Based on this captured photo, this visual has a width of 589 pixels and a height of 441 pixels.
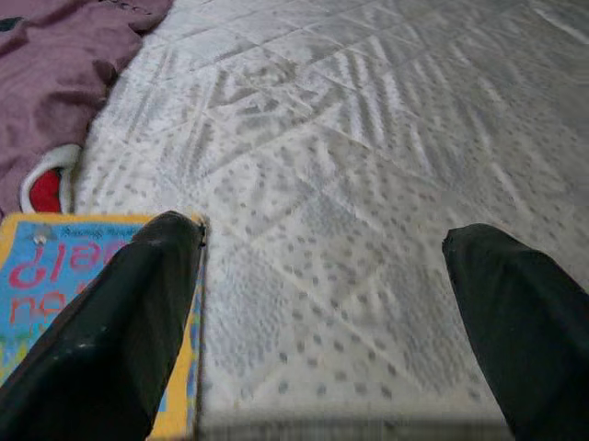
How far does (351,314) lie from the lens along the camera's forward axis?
0.990ft

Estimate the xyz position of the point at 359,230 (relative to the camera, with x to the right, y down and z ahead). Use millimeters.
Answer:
(61, 13, 358)

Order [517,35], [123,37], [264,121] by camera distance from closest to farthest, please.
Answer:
[264,121] < [123,37] < [517,35]

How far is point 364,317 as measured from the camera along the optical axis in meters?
0.30

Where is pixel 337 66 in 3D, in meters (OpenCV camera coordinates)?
(0.062, -0.227, 0.563)

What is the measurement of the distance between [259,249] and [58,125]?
0.824ft

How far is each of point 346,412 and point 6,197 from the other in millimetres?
339

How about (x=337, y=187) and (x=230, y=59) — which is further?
(x=230, y=59)

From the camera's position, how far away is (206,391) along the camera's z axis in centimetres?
26.0

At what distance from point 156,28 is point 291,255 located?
1.620 feet

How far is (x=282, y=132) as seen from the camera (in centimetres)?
45.0

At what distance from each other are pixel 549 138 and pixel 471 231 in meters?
0.49

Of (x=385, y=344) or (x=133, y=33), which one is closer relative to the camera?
(x=385, y=344)

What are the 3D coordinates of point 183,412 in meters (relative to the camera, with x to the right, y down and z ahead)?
(-0.073, 0.127, 0.242)

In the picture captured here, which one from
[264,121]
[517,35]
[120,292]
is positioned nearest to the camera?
[120,292]

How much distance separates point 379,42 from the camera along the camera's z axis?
2.057 feet

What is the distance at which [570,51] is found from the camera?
25.84 inches

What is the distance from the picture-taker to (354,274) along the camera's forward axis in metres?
0.33

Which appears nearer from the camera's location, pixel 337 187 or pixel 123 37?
pixel 337 187

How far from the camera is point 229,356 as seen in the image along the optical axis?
27.6 cm

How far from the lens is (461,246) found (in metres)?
0.10

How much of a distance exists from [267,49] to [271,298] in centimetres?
43.5

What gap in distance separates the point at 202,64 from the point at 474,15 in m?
0.56
